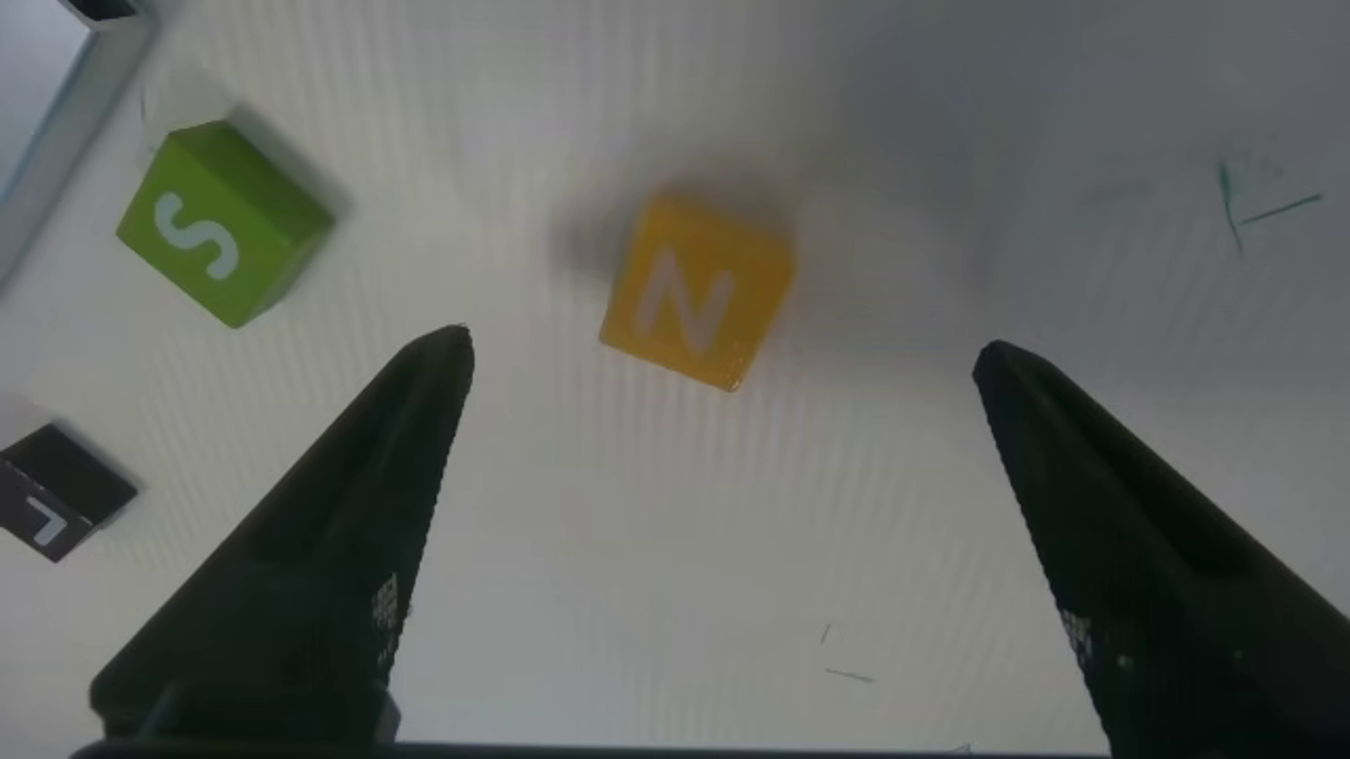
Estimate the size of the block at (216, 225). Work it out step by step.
Real span ≈ 3.2 cm
Opposite edges: (174, 280), (268, 161)
Apparent span = √((268 - 174)² + (280 - 161)²) = 152 px
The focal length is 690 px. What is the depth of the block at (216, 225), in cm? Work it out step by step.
Distance from the camera = focal length × real span / apparent span = 690 × 3.2 / 152 = 14.5 cm
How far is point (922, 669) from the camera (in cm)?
18.9
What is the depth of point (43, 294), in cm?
16.8
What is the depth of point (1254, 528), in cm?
15.1
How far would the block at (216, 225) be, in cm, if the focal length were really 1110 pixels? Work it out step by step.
Distance from the camera = focal length × real span / apparent span = 1110 × 3.2 / 152 = 23.4 cm
